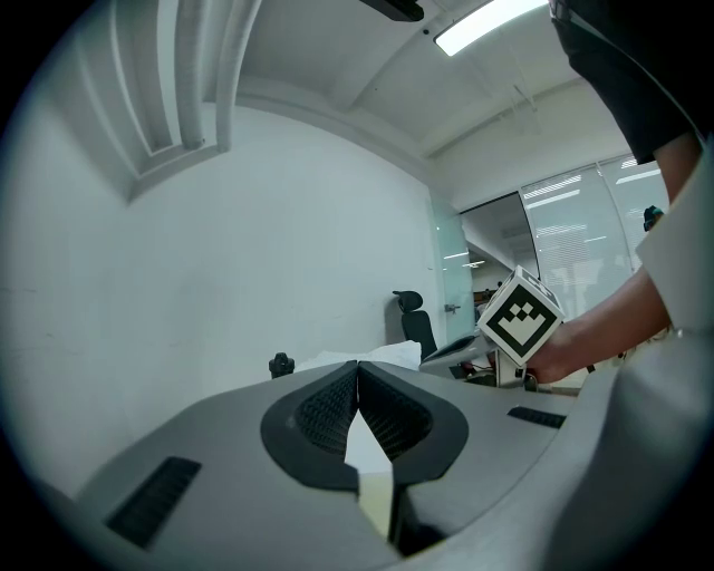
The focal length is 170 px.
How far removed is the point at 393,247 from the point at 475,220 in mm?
2789

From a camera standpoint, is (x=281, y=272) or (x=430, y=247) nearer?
(x=281, y=272)

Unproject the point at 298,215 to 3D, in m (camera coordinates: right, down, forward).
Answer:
(-0.377, -0.416, 0.971)

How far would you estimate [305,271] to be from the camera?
0.959 m

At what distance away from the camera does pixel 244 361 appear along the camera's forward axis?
0.706 metres

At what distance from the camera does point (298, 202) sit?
3.218 ft

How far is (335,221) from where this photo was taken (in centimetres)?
112.0

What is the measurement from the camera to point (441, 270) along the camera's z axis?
182.2cm

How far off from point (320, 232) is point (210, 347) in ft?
2.941

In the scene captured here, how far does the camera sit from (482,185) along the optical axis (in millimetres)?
1942

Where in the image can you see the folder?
[452, 351]

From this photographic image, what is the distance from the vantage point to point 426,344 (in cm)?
118.1

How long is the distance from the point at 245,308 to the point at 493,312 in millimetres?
939

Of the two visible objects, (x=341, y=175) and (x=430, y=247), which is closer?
(x=341, y=175)

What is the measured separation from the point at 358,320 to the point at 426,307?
31.76 inches

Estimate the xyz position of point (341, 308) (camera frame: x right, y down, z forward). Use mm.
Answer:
(-111, 165, 1064)

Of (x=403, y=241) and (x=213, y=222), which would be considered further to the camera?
(x=403, y=241)

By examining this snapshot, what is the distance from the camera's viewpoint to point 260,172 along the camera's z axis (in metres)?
0.851
